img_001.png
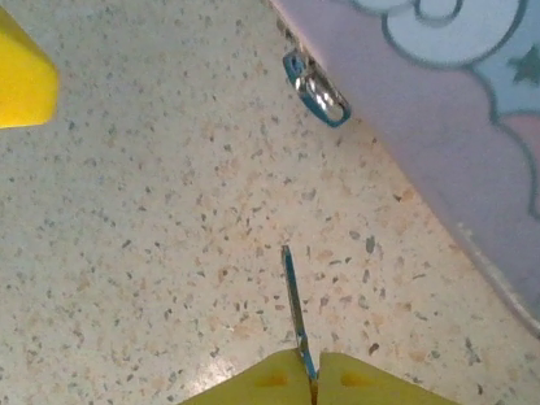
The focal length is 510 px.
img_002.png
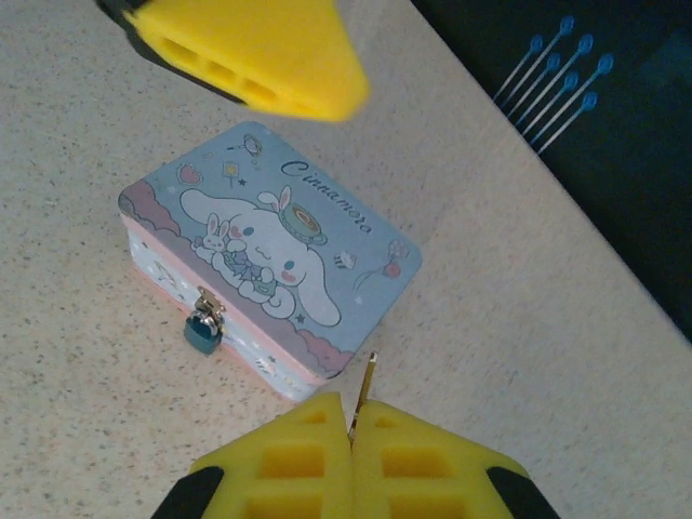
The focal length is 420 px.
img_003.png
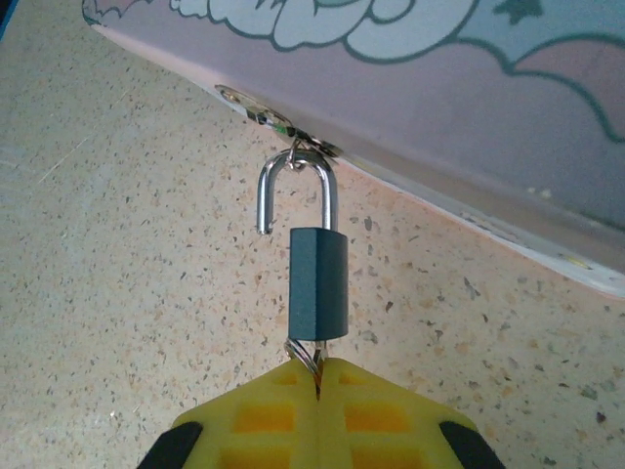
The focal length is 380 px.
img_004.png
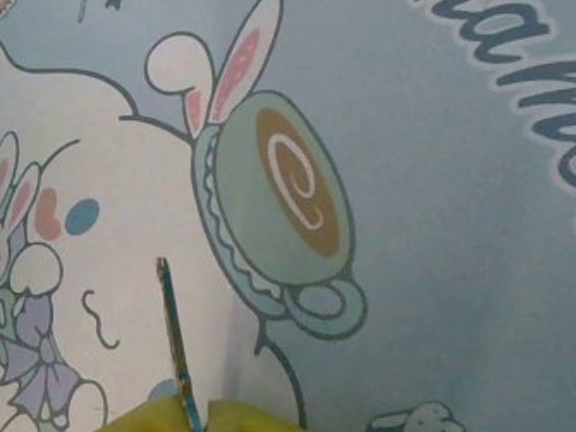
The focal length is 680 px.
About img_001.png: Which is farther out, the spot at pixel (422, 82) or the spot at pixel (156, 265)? the spot at pixel (156, 265)
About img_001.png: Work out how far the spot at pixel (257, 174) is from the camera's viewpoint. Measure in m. 0.177 meters
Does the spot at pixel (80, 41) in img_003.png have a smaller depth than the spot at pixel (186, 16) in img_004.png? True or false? false
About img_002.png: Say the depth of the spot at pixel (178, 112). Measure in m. 0.406 meters
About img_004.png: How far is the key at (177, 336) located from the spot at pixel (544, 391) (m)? 0.050 meters
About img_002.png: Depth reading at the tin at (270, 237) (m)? 0.277 meters
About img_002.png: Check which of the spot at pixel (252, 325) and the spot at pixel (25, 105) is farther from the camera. the spot at pixel (25, 105)
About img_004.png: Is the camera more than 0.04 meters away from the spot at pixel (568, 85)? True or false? true
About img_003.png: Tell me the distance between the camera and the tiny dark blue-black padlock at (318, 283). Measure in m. 0.083 meters
